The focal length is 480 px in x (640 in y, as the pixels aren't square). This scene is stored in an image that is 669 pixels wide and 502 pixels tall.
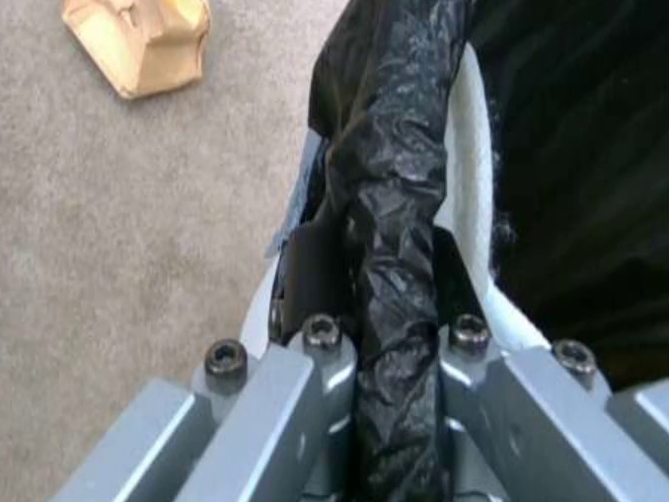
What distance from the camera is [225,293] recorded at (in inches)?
19.37

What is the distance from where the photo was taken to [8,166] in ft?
1.423

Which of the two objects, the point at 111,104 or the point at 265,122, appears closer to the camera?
the point at 111,104

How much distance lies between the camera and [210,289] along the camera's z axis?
1.593ft

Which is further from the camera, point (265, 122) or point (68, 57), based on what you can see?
point (265, 122)

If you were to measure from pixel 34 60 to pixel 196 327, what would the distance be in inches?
10.58

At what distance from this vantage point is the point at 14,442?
37.3 cm

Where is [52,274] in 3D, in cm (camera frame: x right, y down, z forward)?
(-25.1, 1.6, 42.3)

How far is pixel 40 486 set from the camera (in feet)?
1.220

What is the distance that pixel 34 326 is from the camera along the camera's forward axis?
1.324 feet

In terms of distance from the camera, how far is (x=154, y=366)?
438 mm

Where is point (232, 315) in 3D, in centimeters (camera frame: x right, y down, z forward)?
(-10.3, 4.8, 48.7)

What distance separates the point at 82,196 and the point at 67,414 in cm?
15.6

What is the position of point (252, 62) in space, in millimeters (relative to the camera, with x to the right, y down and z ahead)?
(-106, -182, 610)

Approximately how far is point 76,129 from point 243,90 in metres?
0.195

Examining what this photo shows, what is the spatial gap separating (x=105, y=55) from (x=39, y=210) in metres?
0.145

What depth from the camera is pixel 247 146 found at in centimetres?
56.4

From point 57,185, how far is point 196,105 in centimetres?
16.7

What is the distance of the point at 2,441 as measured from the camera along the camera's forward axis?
1.213 ft

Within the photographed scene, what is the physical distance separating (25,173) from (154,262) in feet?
0.435
